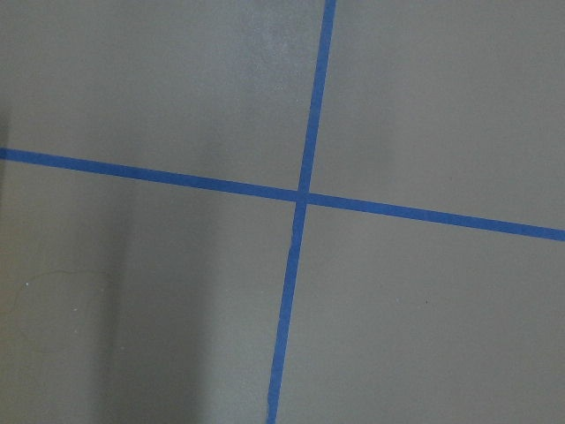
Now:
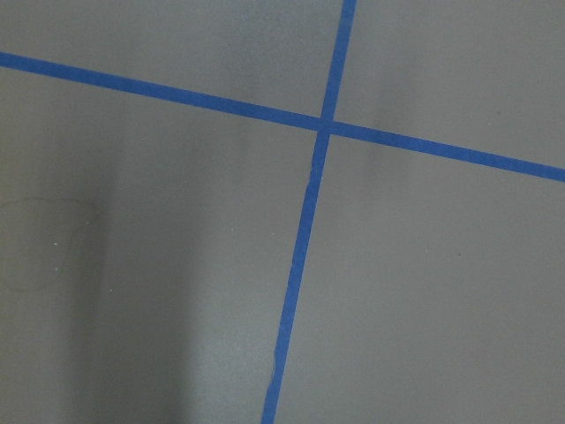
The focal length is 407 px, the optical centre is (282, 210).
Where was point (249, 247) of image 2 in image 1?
[241, 305]
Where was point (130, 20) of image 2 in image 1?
[136, 120]
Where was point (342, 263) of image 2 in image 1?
[324, 315]
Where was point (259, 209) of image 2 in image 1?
[249, 271]
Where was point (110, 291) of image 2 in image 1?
[122, 349]
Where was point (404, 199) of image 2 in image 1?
[374, 256]
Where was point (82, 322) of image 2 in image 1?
[98, 378]
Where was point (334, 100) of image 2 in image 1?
[308, 175]
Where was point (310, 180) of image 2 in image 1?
[291, 244]
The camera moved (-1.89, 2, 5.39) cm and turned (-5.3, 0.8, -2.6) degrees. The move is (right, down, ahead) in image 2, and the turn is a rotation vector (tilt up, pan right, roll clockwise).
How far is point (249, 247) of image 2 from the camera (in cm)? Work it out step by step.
In image 1: (241, 305)
Lens distortion: small
Without the rotation = (241, 305) rotated by (5.3, -0.8, 2.6) degrees = (233, 264)
Shift in y = 264 − 247 = 17 px
Pixels from centre = 264 − 210 = 54 px
Depth = (focal length × move down − pixels from centre × move ahead) / shift = (407 × 2 − 54 × 5.39) / 17 = (814 − 291.06) / 17 = 522.94 / 17 = 30.8 cm
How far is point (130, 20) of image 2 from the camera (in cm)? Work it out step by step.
In image 1: (136, 120)
Lens distortion: small
Without the rotation = (136, 120) rotated by (5.3, -0.8, 2.6) degrees = (131, 72)
Shift in y = 72 − 20 = 52 px
Pixels from centre = 72 − 210 = -138 px
Depth = (focal length × move down − pixels from centre × move ahead) / shift = (407 × 2 − (-138) × 5.39) / 52 = (814 − (-743.82)) / 52 = 1557.82 / 52 = 30.0 cm
